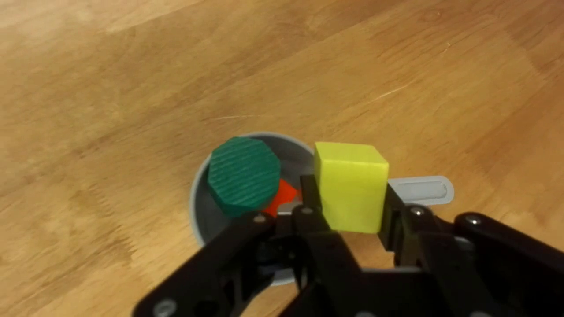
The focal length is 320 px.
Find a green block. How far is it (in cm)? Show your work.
Location: (243, 174)
Endpoints: (209, 185), (280, 163)
Apparent size = sqrt((280 - 209)**2 + (185 - 163)**2) = 74 px
True size ~ 3.9 cm
Depth = focal length * true size / apparent size = 320 * 3.9 / 74 = 16.9 cm
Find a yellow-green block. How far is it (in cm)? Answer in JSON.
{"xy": [351, 166], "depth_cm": 14.2}
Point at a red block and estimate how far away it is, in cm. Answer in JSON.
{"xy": [287, 194], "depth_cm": 20.5}
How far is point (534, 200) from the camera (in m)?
0.30
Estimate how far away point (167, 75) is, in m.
0.25
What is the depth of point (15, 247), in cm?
19.5
